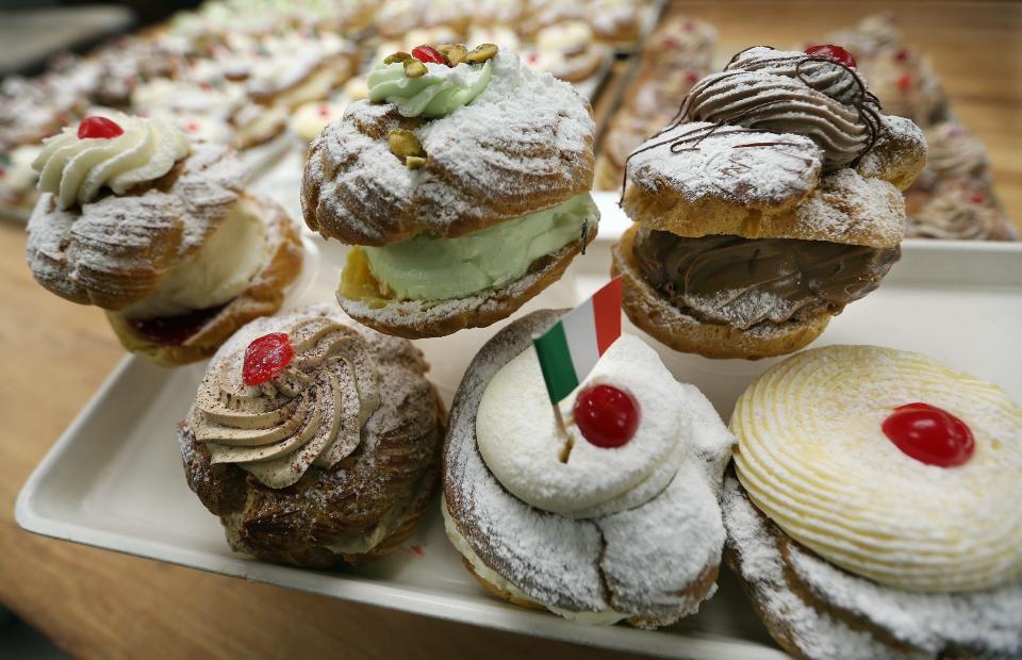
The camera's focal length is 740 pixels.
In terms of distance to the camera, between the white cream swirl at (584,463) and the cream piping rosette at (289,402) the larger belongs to the cream piping rosette.
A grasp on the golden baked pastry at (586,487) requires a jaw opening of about 8.9 centimetres.
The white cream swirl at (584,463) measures 5.8 centimetres across.
